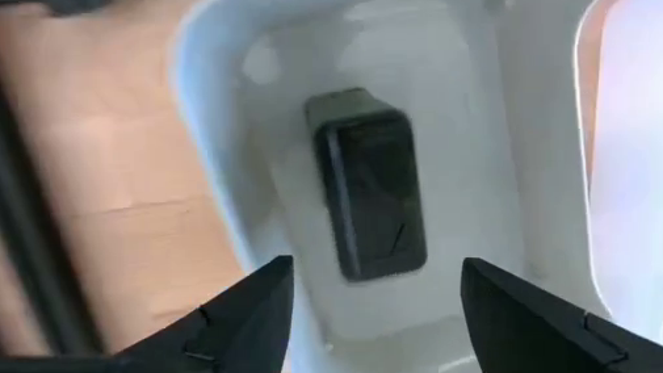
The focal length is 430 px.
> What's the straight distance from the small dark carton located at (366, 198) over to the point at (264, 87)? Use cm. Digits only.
9.3
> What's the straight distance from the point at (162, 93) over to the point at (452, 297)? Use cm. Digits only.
19.2
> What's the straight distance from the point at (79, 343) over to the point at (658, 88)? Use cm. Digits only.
33.4
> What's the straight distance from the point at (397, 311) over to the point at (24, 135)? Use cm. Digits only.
21.4
